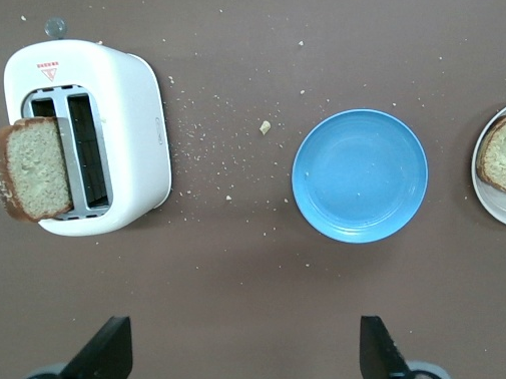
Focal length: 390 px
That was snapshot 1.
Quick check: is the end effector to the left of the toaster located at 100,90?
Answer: No
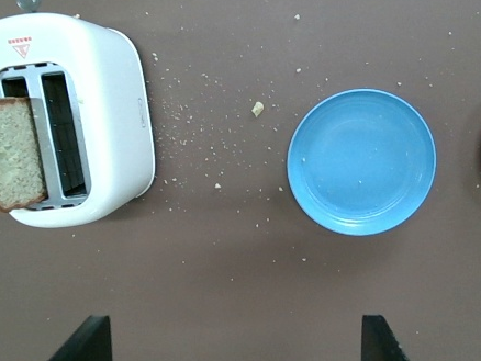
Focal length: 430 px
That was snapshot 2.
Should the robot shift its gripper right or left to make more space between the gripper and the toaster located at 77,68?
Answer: Right
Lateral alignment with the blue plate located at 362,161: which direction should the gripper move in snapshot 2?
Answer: Right
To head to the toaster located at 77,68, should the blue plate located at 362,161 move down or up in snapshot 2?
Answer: Up
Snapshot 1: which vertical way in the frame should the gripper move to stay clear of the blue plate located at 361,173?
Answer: Down
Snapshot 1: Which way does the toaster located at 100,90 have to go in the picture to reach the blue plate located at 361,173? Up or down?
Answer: Down
